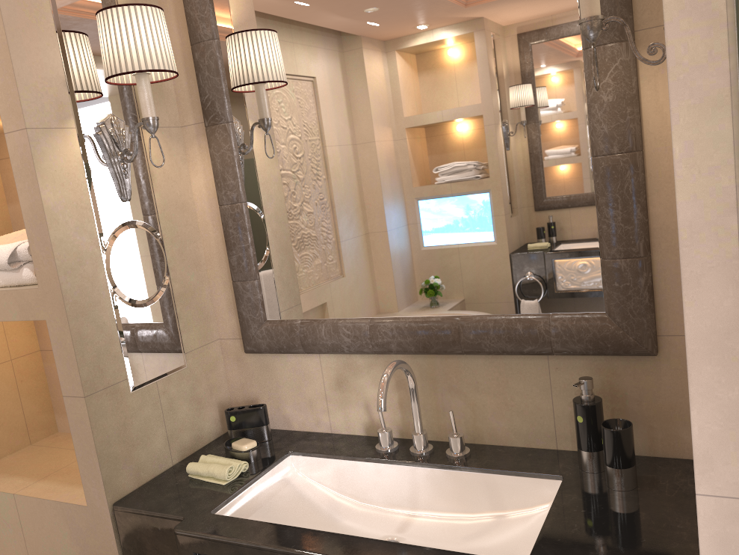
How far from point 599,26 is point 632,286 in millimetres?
552

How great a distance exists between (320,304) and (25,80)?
34.8 inches

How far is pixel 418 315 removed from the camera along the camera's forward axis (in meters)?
1.68

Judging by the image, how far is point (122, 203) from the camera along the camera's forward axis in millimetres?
1724

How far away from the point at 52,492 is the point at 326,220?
1.04 meters

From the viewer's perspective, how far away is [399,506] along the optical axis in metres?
1.65

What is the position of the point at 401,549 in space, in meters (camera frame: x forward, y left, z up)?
(1.27, -0.06, -0.52)

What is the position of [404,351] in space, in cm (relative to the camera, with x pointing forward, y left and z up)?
(170, -9, -19)

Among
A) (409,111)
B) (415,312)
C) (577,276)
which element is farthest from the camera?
(415,312)

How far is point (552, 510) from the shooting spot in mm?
1334

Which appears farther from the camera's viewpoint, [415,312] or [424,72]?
[415,312]

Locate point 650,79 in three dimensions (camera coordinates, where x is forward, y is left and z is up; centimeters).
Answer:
(135, -57, 40)

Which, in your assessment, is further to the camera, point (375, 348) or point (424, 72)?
point (375, 348)

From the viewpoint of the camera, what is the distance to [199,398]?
194cm

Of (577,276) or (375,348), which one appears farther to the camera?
(375,348)

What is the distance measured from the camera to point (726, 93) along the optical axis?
2.15 ft

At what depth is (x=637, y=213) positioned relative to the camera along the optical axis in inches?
54.2

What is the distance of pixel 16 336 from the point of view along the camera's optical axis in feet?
7.14

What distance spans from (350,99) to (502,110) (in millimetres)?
386

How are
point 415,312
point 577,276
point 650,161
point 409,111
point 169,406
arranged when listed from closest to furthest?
point 650,161 < point 577,276 < point 409,111 < point 415,312 < point 169,406

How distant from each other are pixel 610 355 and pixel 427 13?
874mm

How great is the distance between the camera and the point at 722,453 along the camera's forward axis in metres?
0.73

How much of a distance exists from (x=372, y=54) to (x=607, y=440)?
40.2 inches
